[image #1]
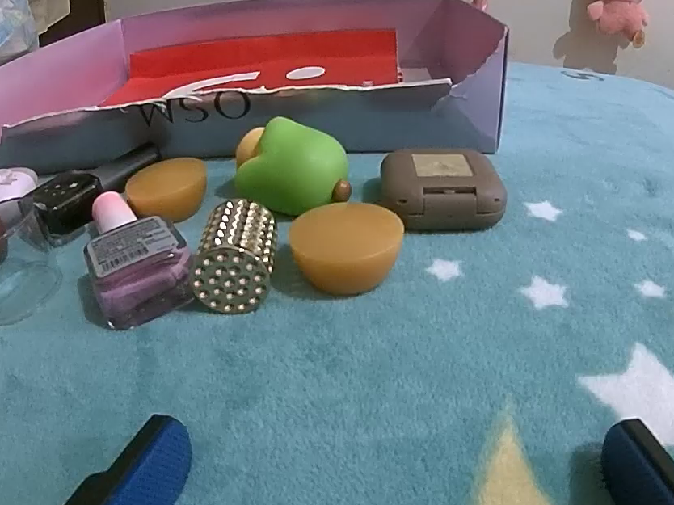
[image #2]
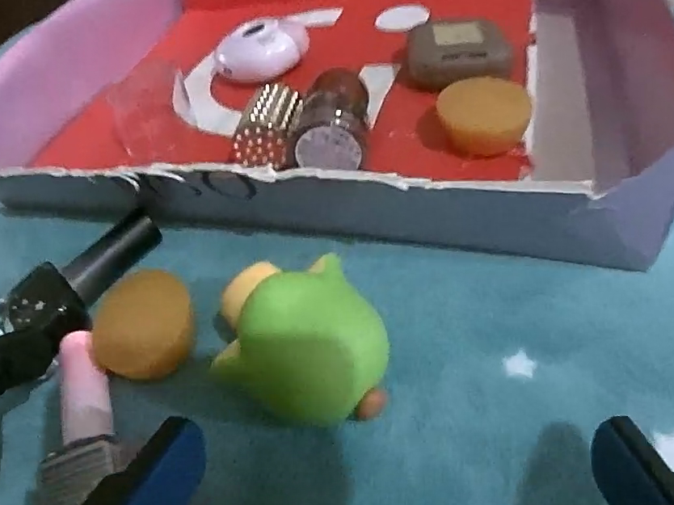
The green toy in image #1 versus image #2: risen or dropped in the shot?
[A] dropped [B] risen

B

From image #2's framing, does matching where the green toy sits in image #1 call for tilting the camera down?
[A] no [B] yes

B

